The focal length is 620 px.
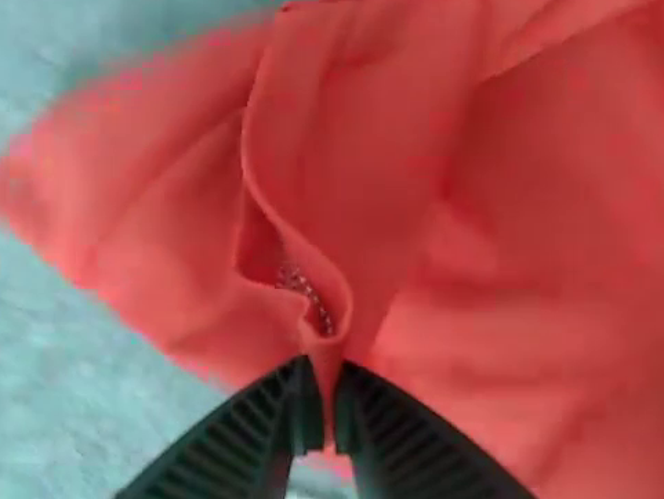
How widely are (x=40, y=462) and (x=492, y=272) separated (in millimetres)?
191

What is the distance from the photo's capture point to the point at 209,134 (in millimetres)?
198

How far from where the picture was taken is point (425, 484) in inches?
3.58

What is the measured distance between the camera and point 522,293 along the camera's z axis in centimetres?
18.5

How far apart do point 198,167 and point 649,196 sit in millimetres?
138

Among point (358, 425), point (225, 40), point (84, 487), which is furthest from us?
point (84, 487)

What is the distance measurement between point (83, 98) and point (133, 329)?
8.1cm

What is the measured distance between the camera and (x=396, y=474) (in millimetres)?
94

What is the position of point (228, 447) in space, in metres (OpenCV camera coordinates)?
(-0.017, 0.032, 0.101)

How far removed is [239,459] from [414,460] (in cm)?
2.8

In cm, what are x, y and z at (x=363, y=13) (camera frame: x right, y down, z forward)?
(0.9, -6.7, 18.0)

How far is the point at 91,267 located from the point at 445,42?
131mm

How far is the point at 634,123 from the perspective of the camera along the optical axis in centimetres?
18.0

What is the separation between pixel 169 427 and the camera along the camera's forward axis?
0.767ft

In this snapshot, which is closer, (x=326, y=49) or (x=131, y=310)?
(x=326, y=49)

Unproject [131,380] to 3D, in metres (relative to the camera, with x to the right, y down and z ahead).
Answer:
(-0.074, 0.049, 0.234)

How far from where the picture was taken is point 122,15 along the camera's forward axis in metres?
0.21

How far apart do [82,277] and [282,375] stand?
0.12 m

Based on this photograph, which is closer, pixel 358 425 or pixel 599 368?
pixel 358 425

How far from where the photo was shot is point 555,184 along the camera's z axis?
0.18 meters

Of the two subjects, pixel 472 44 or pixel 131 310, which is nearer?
pixel 472 44

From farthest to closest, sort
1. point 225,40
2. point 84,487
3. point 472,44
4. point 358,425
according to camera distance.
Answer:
1. point 84,487
2. point 225,40
3. point 472,44
4. point 358,425

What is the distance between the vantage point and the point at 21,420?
0.814 feet
